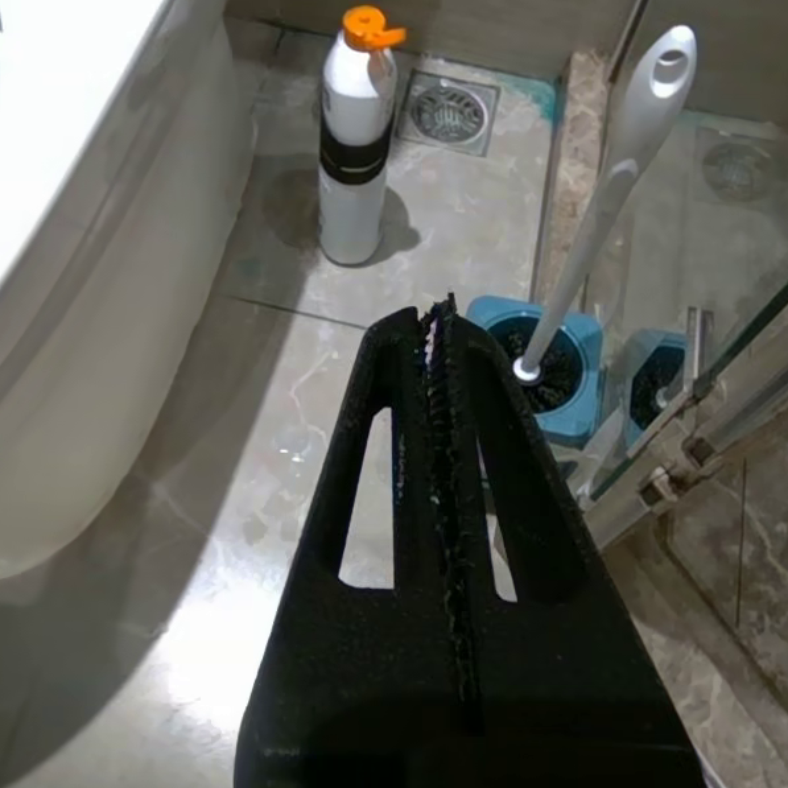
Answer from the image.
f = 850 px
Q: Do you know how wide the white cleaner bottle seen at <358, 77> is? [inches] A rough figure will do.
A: About 2 inches
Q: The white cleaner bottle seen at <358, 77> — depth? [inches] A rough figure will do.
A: About 24 inches
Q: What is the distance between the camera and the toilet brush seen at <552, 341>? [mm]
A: About 586 millimeters
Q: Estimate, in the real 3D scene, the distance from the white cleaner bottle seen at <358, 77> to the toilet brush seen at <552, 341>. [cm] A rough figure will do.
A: About 24 centimeters
